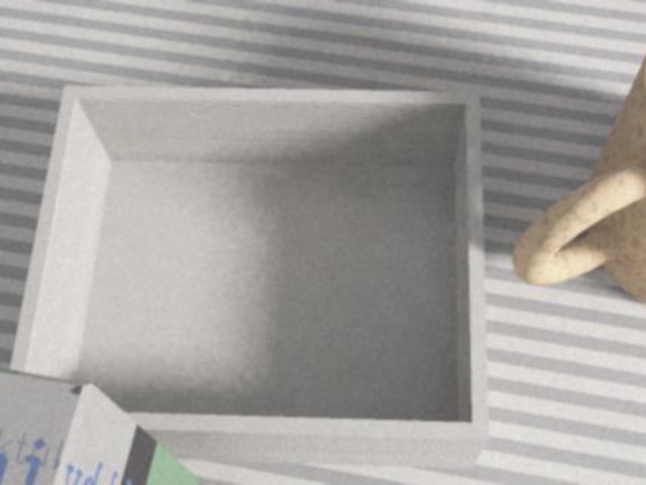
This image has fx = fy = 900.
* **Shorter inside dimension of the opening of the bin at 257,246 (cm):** 10
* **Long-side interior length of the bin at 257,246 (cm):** 12
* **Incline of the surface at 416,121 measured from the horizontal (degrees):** 90
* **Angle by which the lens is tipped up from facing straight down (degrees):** 24
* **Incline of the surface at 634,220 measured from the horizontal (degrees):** 90
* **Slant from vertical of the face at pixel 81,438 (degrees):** 1
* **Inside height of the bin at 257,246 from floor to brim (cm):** 4
